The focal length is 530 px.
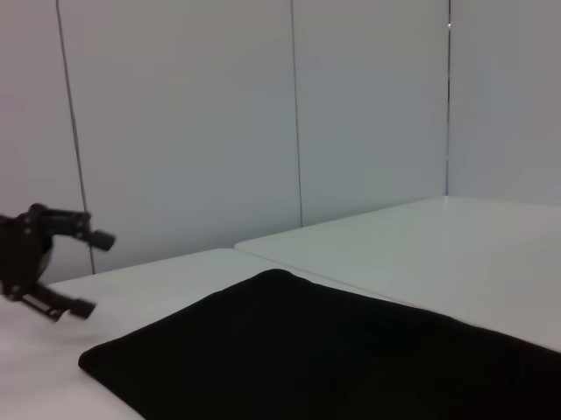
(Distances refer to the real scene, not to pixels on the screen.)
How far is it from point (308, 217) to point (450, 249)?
316 millimetres

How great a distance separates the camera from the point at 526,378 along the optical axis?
0.405 m

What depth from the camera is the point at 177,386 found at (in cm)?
42.1

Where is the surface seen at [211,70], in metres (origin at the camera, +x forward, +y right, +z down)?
(0.874, -0.122, -0.233)

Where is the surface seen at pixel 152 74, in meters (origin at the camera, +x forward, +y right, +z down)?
(0.824, -0.206, -0.212)

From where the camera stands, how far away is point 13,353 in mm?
515

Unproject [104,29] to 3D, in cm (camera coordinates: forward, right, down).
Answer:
(77.9, -26.3, -26.6)

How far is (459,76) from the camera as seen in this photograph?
44.15 inches

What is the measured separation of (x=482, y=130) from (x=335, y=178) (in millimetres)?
327

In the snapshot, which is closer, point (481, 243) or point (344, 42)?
point (481, 243)

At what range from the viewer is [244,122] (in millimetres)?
920

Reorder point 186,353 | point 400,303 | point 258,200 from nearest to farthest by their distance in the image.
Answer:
point 186,353 → point 400,303 → point 258,200

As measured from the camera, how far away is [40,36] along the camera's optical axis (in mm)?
736

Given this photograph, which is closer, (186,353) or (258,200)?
(186,353)

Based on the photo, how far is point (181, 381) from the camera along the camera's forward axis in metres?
0.428

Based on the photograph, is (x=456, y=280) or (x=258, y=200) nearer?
(x=456, y=280)

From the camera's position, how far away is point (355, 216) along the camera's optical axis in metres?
1.065

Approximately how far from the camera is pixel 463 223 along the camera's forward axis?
93.8 centimetres

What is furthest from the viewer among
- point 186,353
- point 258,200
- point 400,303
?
point 258,200

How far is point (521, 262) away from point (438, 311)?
215 mm

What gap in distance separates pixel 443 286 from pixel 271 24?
0.545m

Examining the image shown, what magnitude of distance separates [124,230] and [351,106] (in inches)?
19.30

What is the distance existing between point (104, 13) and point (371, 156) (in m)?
0.560
